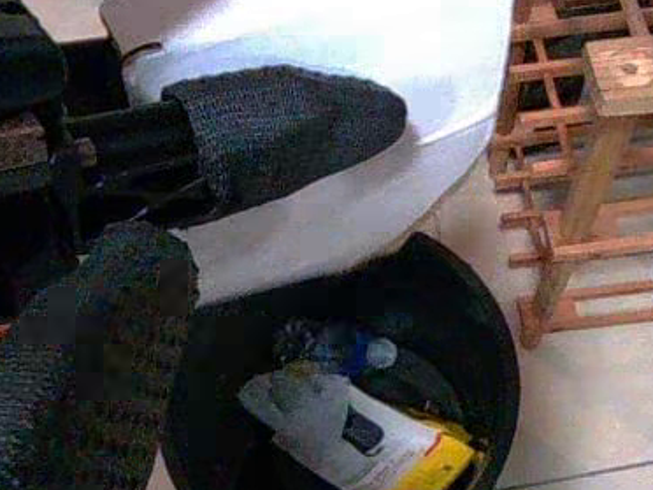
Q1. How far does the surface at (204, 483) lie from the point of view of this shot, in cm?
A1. 49.4 cm

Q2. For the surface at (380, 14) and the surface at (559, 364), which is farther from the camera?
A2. The surface at (559, 364)

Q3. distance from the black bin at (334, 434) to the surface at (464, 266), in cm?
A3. 21.4 cm

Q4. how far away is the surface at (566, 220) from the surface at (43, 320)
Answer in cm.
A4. 41.5 cm

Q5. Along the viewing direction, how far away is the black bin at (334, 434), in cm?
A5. 61.4 cm

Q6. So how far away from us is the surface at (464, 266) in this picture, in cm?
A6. 48.6 cm

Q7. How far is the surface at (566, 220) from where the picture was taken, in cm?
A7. 44.6 cm

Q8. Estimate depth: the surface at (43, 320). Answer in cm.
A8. 7.5 cm

